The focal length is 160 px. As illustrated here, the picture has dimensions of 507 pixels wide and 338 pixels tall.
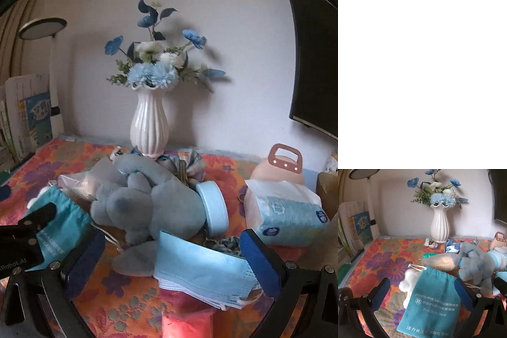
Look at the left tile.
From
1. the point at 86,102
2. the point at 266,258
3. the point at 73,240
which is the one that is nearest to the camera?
the point at 266,258

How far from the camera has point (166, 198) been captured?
0.566 ft

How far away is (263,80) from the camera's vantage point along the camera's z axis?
13.90 inches

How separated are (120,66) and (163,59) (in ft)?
0.45

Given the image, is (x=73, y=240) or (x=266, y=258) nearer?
(x=266, y=258)

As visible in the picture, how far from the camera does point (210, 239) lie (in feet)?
0.59

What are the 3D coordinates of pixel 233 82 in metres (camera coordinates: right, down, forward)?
(0.177, -0.248, 0.378)

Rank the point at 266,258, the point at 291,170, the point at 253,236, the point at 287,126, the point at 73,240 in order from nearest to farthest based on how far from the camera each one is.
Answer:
the point at 266,258
the point at 253,236
the point at 73,240
the point at 291,170
the point at 287,126

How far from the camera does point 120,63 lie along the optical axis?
34.0 centimetres

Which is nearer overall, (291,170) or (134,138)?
(291,170)

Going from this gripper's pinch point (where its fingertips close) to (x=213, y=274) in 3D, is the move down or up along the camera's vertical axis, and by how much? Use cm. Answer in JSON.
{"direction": "down", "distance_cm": 3.0}

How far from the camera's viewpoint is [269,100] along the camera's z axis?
1.231 ft

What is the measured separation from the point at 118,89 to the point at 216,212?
458mm

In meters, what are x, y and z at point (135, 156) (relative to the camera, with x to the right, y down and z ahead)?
(-0.042, -0.016, 0.202)

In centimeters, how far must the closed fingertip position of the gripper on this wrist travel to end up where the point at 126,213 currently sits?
5.6

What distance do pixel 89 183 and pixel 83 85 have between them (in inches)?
17.58

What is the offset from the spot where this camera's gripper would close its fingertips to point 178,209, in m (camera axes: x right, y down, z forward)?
(0.006, -0.006, 0.041)

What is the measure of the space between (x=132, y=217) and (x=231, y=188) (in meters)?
0.20

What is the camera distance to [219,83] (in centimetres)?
38.8

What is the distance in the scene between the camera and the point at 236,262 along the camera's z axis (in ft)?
0.31

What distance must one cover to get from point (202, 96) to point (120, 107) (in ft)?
0.82

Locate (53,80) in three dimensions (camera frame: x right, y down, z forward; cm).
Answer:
(-39.0, -31.2, 38.0)

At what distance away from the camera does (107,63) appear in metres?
0.40

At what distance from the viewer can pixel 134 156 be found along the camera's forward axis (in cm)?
20.1

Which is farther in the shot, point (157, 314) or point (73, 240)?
point (73, 240)

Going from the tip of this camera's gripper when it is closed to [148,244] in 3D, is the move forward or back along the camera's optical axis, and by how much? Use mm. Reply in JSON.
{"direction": "forward", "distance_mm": 31}

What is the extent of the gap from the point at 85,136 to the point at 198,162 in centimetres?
46.8
